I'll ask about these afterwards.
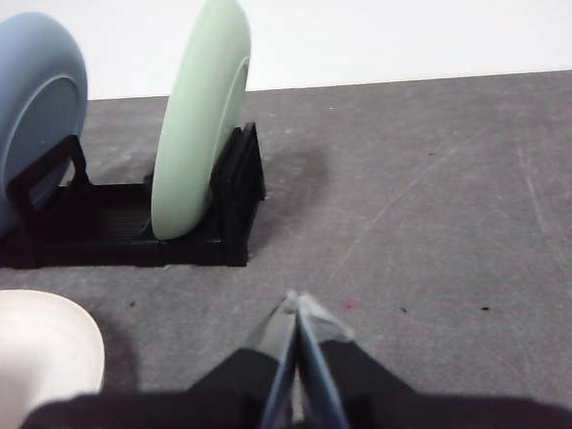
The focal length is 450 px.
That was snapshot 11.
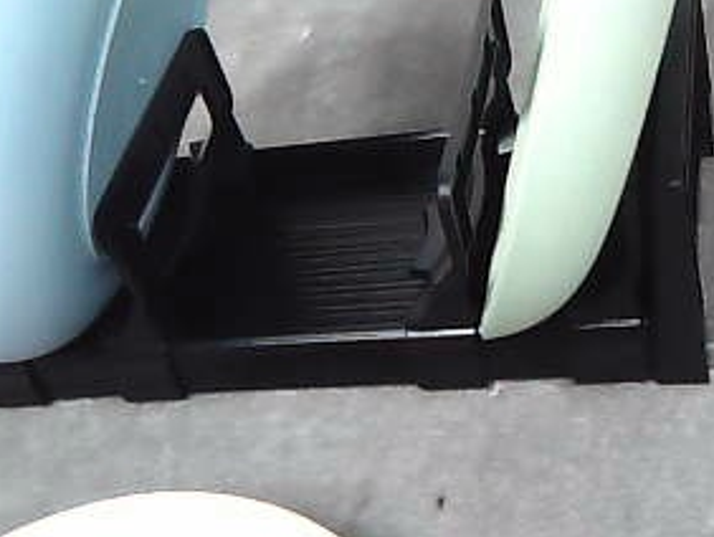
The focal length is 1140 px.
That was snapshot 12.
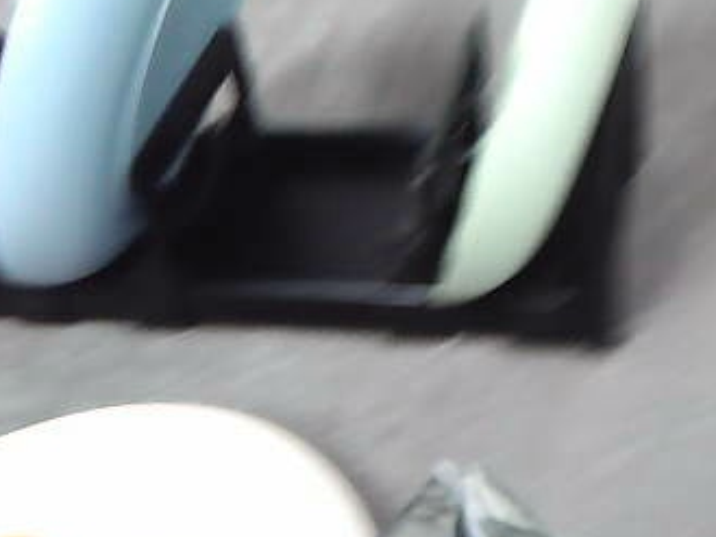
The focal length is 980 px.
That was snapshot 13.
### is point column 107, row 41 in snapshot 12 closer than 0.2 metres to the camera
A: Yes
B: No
B

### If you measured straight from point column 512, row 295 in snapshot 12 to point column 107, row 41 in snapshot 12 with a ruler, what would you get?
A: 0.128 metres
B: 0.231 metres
A

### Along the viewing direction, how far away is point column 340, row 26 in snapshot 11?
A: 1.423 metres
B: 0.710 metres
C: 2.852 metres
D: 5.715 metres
B

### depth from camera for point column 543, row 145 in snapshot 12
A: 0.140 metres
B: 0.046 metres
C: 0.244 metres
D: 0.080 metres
C

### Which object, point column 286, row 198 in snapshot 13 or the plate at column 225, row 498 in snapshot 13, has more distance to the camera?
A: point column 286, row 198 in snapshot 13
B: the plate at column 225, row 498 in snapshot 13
A

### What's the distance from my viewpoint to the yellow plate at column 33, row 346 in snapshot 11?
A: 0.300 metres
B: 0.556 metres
A

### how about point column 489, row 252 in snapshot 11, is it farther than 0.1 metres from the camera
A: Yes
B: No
A

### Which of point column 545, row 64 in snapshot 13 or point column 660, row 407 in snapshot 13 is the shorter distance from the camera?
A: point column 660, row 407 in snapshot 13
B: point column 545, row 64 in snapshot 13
B

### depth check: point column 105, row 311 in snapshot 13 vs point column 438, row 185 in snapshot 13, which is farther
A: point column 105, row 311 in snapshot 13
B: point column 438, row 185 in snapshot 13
A

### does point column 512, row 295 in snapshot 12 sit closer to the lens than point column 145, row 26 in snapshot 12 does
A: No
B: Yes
B

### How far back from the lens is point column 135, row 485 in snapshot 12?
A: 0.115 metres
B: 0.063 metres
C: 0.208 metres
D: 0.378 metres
D

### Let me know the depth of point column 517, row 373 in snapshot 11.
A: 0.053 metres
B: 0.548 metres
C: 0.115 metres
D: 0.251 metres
D

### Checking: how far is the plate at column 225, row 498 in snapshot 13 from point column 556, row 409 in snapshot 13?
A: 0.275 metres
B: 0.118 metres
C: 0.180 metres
B

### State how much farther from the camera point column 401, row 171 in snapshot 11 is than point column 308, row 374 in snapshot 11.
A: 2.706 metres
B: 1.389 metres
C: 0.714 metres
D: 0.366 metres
D

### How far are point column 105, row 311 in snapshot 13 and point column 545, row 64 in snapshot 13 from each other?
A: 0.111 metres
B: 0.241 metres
B

